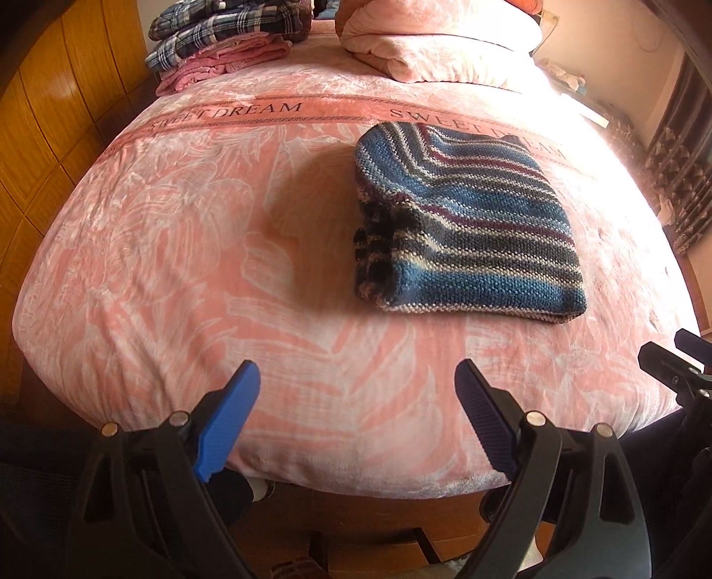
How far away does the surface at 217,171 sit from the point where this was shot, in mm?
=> 381 mm
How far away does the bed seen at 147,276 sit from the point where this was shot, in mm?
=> 290 mm
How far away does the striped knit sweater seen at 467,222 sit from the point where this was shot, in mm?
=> 275 mm
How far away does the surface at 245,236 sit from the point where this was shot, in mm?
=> 326 mm
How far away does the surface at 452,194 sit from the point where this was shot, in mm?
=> 286 mm
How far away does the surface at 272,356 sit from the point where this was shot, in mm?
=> 262 mm
